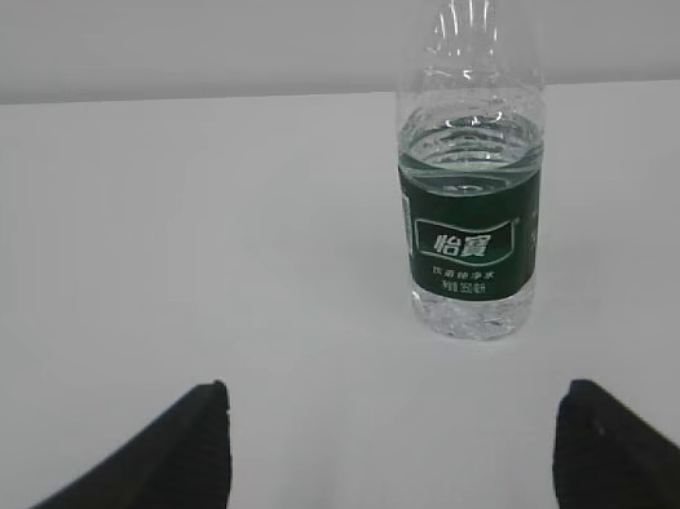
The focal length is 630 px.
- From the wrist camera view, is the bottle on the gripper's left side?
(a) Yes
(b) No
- (b) No
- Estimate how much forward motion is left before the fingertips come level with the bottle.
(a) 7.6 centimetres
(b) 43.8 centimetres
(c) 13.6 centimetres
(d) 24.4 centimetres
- (c) 13.6 centimetres
